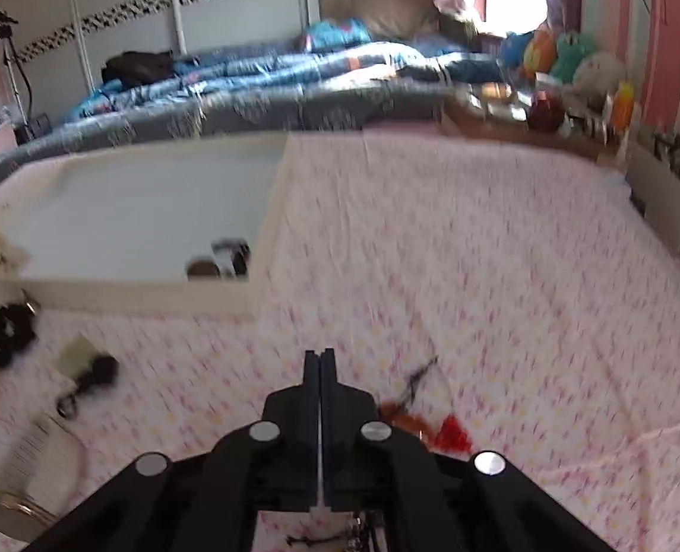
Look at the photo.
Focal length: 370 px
- Locate any tray with one point.
- column 108, row 293
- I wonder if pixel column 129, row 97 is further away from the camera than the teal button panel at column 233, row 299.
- teal button panel not found
